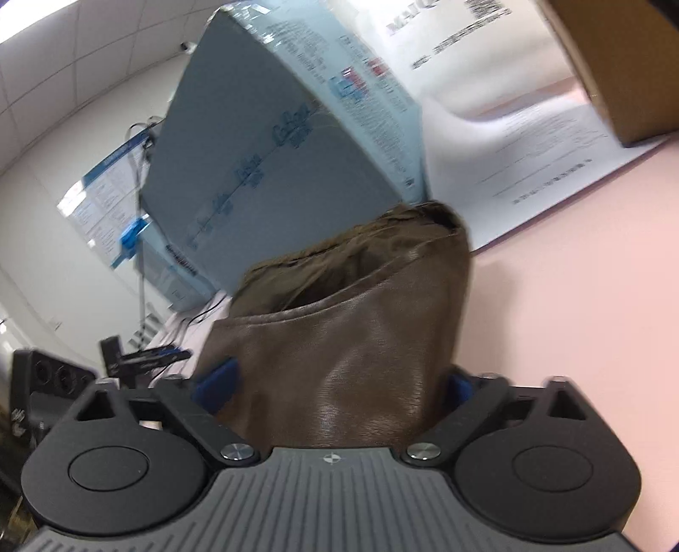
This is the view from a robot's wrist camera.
Camera-to-spot at (146, 99) range? Answer in inches. Answer: Approximately 97.0 in.
Give the depth of the large grey-blue printed box at (272, 140) relative to the camera. Answer in inches. Write N/A for anything that's not in the picture. Answer: 9.9 in or so.
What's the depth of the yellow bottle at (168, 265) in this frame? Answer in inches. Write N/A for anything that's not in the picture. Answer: N/A
